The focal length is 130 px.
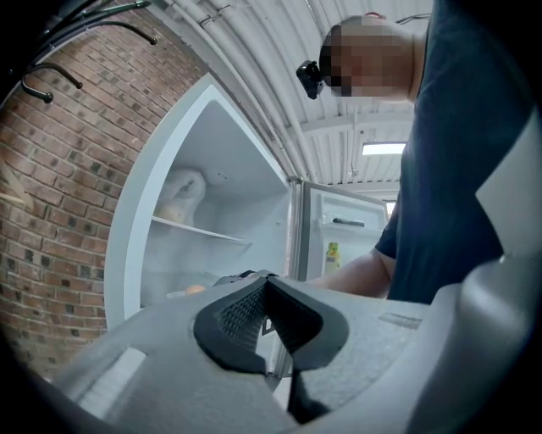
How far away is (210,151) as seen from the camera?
0.311 metres

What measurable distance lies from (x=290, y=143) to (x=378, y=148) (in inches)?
46.93

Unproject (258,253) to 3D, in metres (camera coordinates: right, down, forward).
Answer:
(-0.048, 0.153, 0.505)

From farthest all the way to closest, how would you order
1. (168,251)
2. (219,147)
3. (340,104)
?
(340,104) → (168,251) → (219,147)

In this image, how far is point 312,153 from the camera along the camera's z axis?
2119 millimetres

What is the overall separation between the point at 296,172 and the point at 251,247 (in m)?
2.040

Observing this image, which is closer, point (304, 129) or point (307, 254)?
point (307, 254)

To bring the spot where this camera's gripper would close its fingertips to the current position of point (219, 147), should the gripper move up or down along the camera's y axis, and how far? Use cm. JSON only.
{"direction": "up", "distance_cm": 23.4}

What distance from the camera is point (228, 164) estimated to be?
1.211 ft

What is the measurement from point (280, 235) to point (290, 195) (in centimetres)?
16.9

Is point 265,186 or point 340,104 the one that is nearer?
point 265,186

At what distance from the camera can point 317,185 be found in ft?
1.657

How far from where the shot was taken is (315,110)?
1.363 metres

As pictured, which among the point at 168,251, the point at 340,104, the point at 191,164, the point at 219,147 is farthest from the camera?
the point at 340,104

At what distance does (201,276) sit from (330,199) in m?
0.708

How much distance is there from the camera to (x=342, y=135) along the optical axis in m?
1.643

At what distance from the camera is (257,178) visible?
0.442 metres

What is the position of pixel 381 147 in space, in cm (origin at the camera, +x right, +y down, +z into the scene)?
(145.6, -89.8, 124.7)

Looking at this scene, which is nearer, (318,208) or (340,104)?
(318,208)

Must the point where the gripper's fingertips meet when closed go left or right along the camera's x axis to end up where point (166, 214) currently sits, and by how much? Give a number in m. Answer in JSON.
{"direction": "left", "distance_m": 0.329}

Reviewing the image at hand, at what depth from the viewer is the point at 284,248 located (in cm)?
46.8

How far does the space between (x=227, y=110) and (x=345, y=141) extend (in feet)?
7.408

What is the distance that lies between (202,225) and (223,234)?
11.9 cm

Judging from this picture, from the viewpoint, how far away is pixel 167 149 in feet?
0.400

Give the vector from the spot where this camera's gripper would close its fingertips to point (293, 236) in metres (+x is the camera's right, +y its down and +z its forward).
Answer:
(0.077, 0.021, 0.357)

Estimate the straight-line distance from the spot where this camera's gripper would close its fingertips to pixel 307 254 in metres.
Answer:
0.351

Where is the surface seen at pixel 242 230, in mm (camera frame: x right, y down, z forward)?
(-127, 63, 567)
